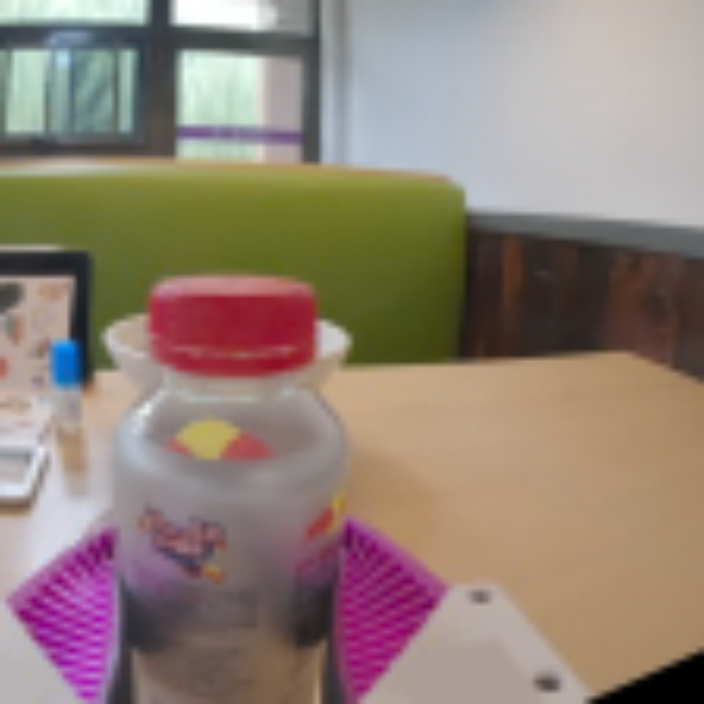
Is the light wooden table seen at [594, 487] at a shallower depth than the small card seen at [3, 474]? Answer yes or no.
No.

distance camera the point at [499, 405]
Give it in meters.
0.606 m.

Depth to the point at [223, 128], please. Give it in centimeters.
277.0 cm.

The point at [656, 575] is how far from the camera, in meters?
0.280 m.

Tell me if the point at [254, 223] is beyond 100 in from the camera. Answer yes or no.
No.

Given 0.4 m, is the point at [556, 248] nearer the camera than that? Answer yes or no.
No.

